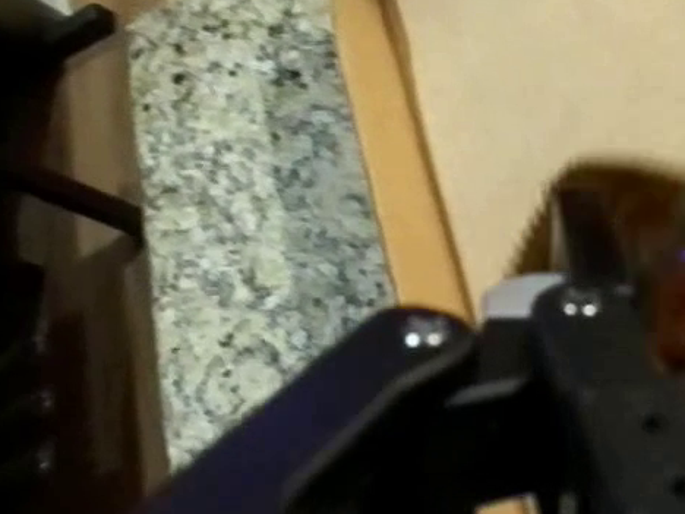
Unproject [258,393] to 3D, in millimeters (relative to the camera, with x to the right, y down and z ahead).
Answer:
(-33, 56, 461)

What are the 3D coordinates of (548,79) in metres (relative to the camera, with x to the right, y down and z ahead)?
(0.082, -0.070, 0.418)

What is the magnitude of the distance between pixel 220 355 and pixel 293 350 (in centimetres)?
3.9

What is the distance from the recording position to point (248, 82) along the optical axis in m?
0.512

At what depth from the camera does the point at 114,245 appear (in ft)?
5.404

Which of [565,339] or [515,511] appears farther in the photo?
[515,511]

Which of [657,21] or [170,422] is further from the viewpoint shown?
[170,422]

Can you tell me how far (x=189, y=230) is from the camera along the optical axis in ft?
1.668

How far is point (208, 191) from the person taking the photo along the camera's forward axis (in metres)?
0.508

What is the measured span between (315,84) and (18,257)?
47.55 inches

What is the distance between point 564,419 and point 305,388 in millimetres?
27

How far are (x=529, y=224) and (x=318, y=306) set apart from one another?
0.099 metres

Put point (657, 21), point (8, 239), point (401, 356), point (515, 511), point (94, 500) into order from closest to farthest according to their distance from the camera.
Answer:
point (401, 356) → point (515, 511) → point (657, 21) → point (94, 500) → point (8, 239)

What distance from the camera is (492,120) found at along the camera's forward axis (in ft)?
1.404

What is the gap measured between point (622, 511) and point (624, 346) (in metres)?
0.033

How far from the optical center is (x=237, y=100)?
0.513m

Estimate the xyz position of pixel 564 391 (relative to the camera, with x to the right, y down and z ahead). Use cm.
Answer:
(2.2, 1.3, 10.6)

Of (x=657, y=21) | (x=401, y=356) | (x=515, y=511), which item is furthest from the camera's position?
(x=657, y=21)

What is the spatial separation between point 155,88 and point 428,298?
0.222m

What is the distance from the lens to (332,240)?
1.509 feet

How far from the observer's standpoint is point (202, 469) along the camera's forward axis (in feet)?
0.335

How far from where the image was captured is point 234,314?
48.0 cm

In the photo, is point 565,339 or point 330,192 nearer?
point 565,339
